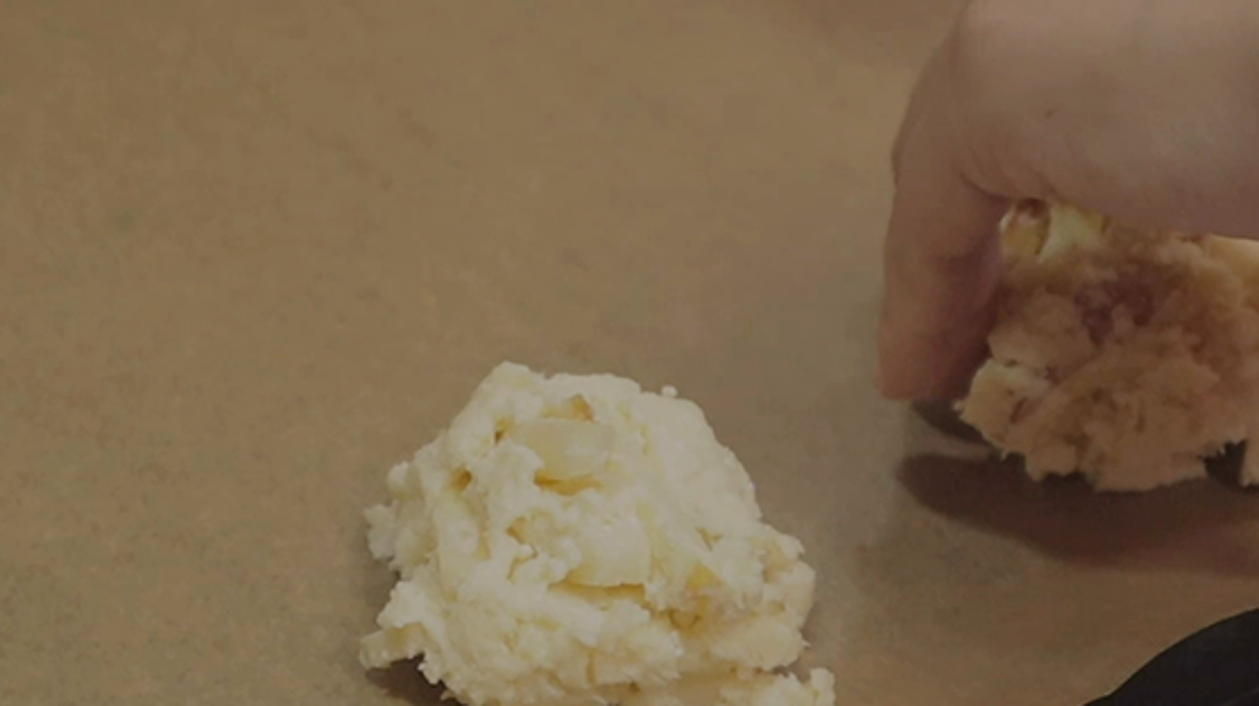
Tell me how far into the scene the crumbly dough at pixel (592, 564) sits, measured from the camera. Roughly 419 mm.
